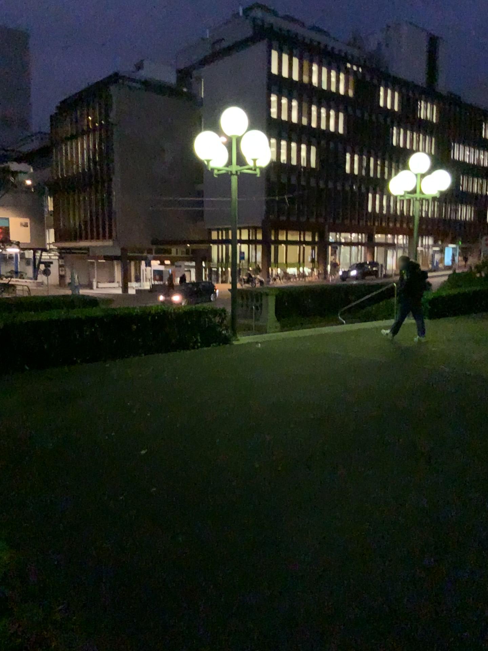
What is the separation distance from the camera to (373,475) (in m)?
3.96

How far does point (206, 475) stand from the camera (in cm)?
395

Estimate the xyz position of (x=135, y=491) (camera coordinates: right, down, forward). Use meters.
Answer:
(-0.74, 1.18, 3.69)

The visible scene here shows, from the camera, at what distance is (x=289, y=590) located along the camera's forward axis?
260cm

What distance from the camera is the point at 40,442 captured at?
4609mm

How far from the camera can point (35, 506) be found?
3.48 m

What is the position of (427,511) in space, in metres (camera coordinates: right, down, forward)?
(1.16, 1.22, 3.40)

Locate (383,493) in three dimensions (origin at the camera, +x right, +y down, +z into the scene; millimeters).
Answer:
(954, 1186, 3656)

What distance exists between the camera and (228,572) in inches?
108

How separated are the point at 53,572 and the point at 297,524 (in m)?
1.38

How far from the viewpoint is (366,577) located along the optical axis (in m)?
2.70

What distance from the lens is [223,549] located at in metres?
2.96

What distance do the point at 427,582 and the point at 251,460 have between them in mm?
1798

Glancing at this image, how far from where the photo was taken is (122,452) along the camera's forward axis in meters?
4.39
